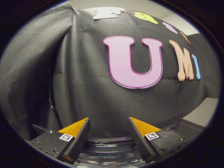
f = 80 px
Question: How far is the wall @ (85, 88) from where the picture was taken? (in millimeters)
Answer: Its depth is about 333 millimeters.

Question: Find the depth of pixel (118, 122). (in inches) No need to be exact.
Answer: 13 inches, roughly.

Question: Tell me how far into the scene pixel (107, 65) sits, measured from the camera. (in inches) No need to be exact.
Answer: 13 inches.

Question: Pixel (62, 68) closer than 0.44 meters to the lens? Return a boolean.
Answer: true

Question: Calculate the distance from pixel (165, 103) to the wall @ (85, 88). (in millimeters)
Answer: Around 435 millimeters.

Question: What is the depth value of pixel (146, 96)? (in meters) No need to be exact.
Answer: I'd estimate 0.34 meters.

